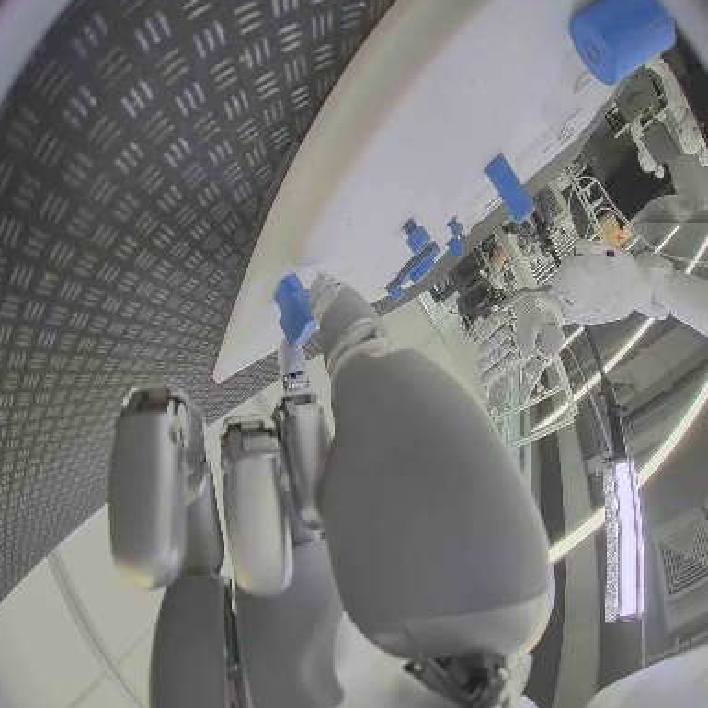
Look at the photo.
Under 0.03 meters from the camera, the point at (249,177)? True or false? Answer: false
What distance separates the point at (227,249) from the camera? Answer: 0.090 meters
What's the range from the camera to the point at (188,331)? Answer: 0.111 meters
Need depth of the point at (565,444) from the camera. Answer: 2.223 meters
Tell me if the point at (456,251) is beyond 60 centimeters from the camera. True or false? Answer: false
